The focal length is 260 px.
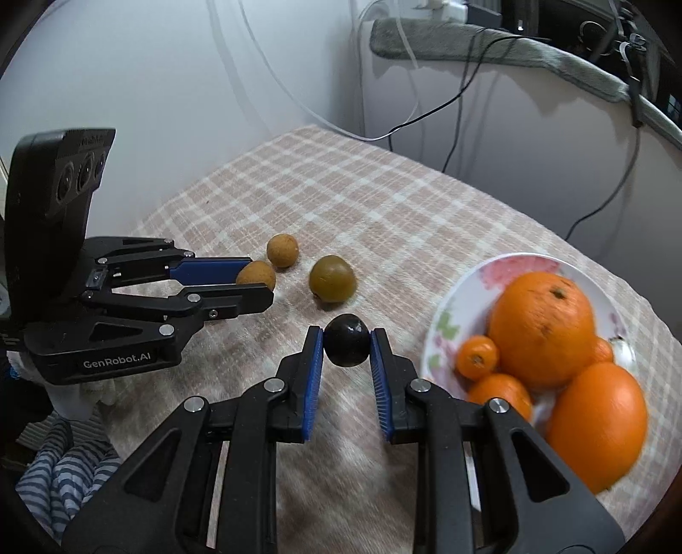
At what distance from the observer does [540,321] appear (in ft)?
0.33

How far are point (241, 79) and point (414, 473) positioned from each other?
0.48 m

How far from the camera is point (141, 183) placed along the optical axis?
0.906 ft

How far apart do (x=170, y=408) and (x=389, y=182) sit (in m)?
0.29

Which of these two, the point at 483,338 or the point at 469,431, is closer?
the point at 469,431

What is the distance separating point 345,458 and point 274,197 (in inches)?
10.17

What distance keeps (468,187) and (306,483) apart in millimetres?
310

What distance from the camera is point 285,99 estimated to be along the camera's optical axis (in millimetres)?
370

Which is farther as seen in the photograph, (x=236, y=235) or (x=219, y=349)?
(x=236, y=235)

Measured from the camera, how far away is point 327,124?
461 millimetres

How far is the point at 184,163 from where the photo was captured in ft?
1.02

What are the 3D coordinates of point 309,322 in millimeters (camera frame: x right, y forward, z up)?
(-24, 181, -37)

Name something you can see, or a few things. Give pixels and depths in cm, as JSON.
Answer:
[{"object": "plate", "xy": [529, 262], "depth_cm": 15.7}, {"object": "small dark round fruit", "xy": [346, 340], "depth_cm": 11.2}]

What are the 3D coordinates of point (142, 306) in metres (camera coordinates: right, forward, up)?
(-0.093, 0.095, -0.017)

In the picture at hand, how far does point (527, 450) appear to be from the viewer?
4.6 cm

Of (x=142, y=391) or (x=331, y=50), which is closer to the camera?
(x=142, y=391)

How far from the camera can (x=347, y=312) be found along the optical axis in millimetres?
184

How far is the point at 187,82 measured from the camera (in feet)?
0.79
